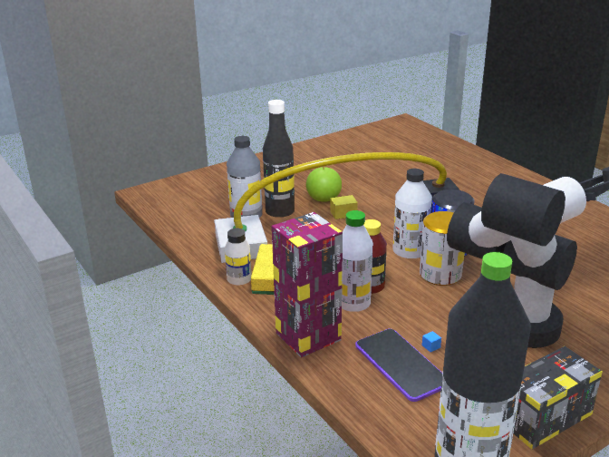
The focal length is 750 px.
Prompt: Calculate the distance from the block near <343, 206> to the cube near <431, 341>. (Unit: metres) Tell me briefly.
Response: ~0.44 m

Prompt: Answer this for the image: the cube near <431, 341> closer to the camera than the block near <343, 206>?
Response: yes

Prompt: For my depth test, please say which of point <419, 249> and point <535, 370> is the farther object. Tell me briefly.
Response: That's point <419, 249>.

